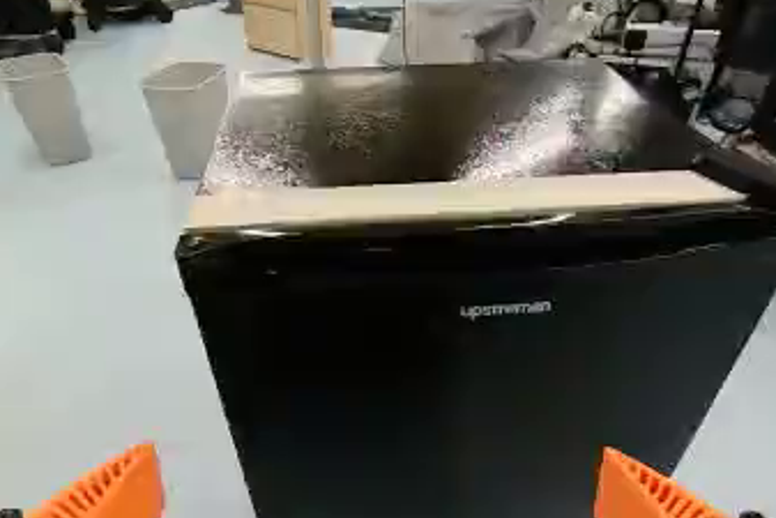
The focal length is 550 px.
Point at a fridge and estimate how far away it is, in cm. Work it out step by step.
Pixel: (480, 422)
Edge pixels: (211, 377), (743, 350)
Span in the image = √((743 − 211)² + (377 − 350)²) = 533 px
True span ≈ 46.7 cm
Depth = focal length × true span ÷ span in the image = 550 × 46.7 ÷ 533 = 48.2 cm
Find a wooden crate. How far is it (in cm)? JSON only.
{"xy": [286, 1], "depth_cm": 327.0}
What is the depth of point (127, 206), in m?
2.100
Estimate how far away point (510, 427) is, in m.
0.526
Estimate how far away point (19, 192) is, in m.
2.192
